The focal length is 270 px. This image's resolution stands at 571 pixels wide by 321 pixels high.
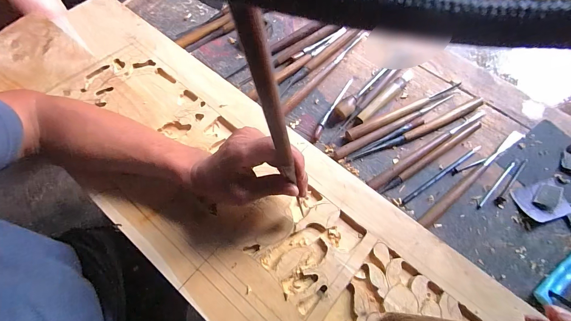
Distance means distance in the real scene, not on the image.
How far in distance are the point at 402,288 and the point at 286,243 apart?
0.494 feet

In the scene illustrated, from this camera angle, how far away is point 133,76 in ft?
1.47

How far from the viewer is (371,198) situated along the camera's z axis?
37.0 centimetres

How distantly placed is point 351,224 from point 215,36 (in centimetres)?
44.8

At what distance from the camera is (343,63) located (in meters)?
0.52

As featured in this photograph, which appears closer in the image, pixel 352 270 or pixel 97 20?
pixel 352 270

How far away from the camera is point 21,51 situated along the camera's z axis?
455mm

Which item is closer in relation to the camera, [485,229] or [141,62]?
[485,229]

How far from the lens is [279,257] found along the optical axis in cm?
34.7

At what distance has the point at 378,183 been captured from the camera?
42.2 centimetres

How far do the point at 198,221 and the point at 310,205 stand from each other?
151 mm

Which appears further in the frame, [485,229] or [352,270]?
[485,229]

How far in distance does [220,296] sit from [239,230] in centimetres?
7.9

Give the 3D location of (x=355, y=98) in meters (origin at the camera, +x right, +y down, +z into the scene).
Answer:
(0.122, -0.109, 0.476)

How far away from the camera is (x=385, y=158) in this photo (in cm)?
45.0

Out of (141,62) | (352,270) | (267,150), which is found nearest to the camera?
(267,150)

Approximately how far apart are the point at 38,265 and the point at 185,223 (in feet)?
0.52

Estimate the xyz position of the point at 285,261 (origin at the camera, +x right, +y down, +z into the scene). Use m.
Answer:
(0.000, 0.128, 0.344)

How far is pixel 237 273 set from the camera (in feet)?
1.11

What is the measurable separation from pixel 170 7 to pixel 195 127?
35.0 centimetres

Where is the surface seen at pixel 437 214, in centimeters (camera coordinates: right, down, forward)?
(23.2, 8.2, 41.5)

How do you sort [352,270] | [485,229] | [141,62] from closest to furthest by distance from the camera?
1. [352,270]
2. [485,229]
3. [141,62]

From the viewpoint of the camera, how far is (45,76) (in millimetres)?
447
